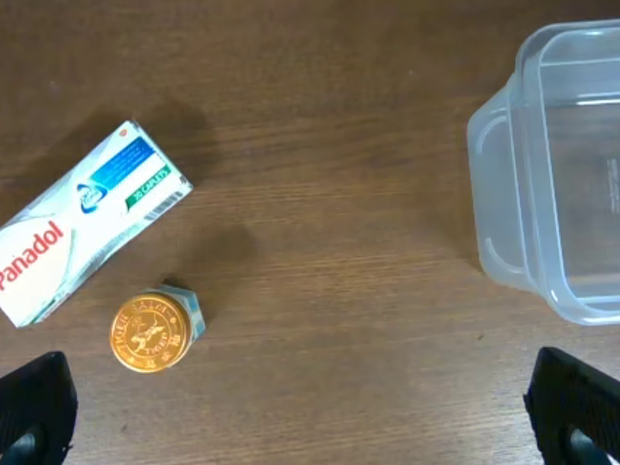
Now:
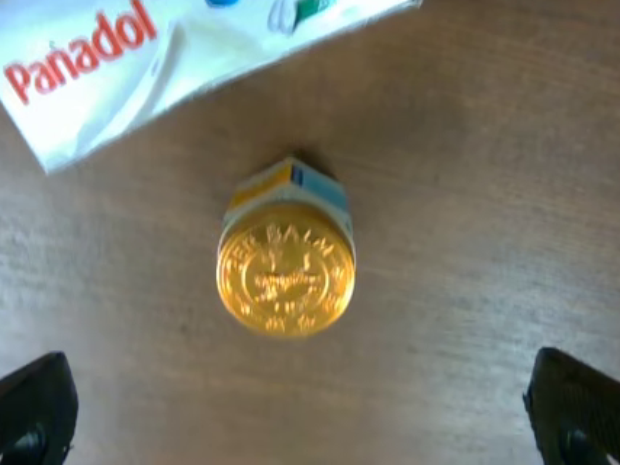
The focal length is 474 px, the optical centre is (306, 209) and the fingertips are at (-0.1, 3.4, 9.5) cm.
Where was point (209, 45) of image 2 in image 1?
[90, 231]
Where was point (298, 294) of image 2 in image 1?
[156, 340]
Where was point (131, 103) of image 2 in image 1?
[58, 273]
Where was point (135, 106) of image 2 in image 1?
[61, 274]
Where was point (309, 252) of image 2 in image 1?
[155, 313]
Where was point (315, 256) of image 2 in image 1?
[159, 314]
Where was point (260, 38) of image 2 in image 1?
[116, 222]
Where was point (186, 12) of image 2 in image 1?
[75, 220]
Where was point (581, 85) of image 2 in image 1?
[304, 195]
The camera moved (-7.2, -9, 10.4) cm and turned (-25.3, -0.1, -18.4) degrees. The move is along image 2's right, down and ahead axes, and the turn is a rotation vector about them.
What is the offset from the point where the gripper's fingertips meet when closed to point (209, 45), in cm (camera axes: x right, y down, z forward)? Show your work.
In image 1: (90, 231)
Lens distortion: small
Corrected for the turn = (90, 231) rotated by (25.3, 0.1, 18.4) degrees = (107, -66)
Parallax in y = -66 - 45 = -111 px
Pixels from centre = -66 - 209 = -275 px
Depth = (focal length · move down - pixels from centre · move ahead) / parallax = (474 · (-9) - (-275) · 10.4) / (-111) = (-4266 - (-2860)) / (-111) = -1406 / (-111) = 12.7 cm
Right of the camera = (x - centre x) · depth / focal length = (209 - 306) · 12.7 / 474 = -2.6 cm
Down from the camera = (y - centre y) · depth / focal length = (45 - 209) · 12.7 / 474 = -4.4 cm
Offset = (right, down, depth) - fingertips = (-2.6, -4.4, 12.7) - (-0.1, 3.4, 9.5) = (-2.5, -7.8, 3.2) cm
Would the fingertips close on that exact spot? no
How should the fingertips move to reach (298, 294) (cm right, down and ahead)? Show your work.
In image 1: (156, 340)
Lens distortion: small
Corrected for the turn = (156, 340) rotated by (25.3, 0.1, 18.4) degrees = (157, 76)
Parallax in y = 76 - 294 = -218 px
Pixels from centre = 76 - 209 = -133 px
Depth = (focal length · move down - pixels from centre · move ahead) / parallax = (474 · (-9) - (-133) · 10.4) / (-218) = (-4266 - (-1383.2)) / (-218) = -2882.8 / (-218) = 13.2 cm
Right of the camera = (x - centre x) · depth / focal length = (298 - 306) · 13.2 / 474 = -0.2 cm
Down from the camera = (y - centre y) · depth / focal length = (294 - 209) · 13.2 / 474 = 2.4 cm
Offset = (right, down, depth) - fingertips = (-0.2, 2.4, 13.2) - (-0.1, 3.4, 9.5) = (-0.1, -1.0, 3.7) cm
Would the fingertips close on that exact spot? no
